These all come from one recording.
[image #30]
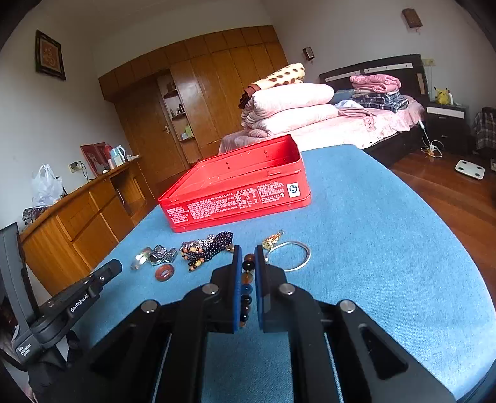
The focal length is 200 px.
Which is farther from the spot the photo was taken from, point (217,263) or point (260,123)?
Point (260,123)
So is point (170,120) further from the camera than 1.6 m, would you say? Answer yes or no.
Yes
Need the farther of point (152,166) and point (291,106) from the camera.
Point (152,166)
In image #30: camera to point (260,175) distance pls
0.26 m
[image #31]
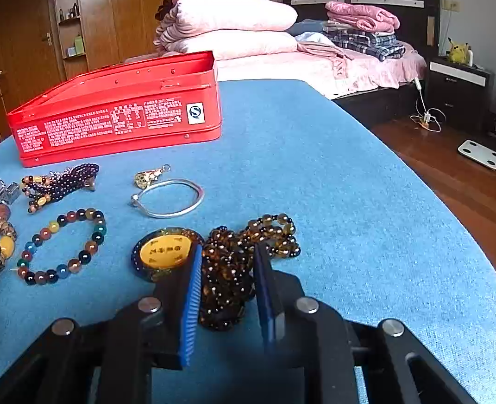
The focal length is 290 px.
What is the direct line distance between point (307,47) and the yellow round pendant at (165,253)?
1.52 m
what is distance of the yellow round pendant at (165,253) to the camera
0.14 m
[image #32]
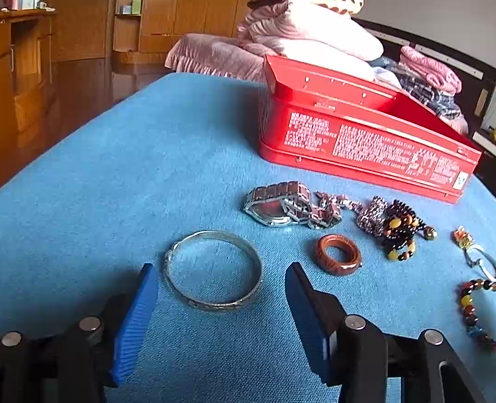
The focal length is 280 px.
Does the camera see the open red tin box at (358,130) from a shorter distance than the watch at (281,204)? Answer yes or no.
No
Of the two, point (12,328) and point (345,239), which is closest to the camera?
Point (12,328)
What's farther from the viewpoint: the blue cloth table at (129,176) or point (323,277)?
The blue cloth table at (129,176)
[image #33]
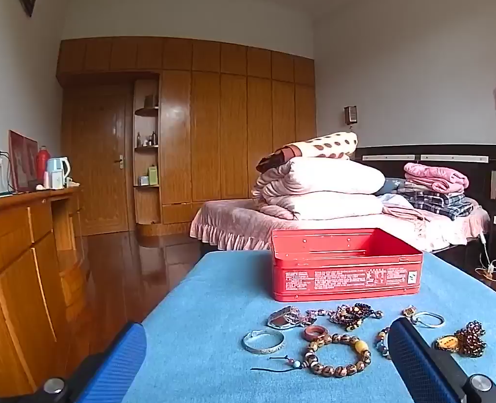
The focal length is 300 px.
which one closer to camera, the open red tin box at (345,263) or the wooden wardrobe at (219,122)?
The open red tin box
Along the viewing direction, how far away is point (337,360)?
0.27 m
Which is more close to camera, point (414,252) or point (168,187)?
Point (414,252)
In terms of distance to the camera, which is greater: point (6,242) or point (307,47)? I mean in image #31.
Point (307,47)
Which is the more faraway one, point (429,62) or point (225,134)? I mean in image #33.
Point (225,134)
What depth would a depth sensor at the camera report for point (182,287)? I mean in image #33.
0.50 m
